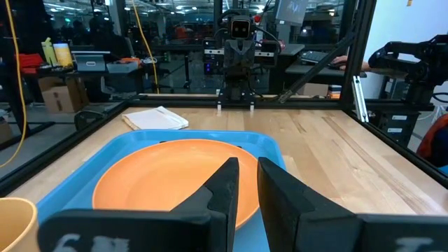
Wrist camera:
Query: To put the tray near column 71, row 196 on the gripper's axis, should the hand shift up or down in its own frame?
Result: down
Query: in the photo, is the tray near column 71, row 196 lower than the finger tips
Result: yes
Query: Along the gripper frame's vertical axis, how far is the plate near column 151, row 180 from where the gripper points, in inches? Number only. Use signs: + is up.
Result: -6.3
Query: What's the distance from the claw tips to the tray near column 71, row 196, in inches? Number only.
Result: 14.0
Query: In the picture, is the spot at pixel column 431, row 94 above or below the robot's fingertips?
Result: above
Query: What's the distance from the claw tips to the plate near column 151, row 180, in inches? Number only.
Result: 12.5
